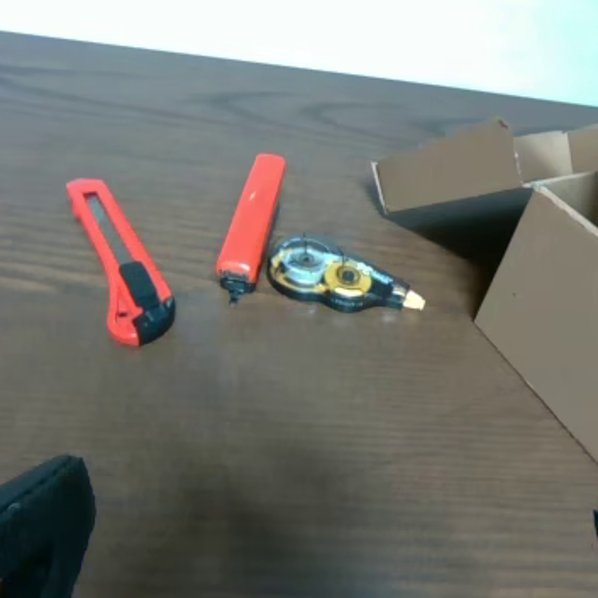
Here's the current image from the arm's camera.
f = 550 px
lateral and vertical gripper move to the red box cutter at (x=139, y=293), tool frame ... left 10.7 centimeters, then down 5.6 centimeters
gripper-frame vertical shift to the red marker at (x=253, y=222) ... down 3.0 centimeters
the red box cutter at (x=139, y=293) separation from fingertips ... 22.6 centimeters
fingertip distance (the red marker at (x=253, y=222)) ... 23.9 centimeters
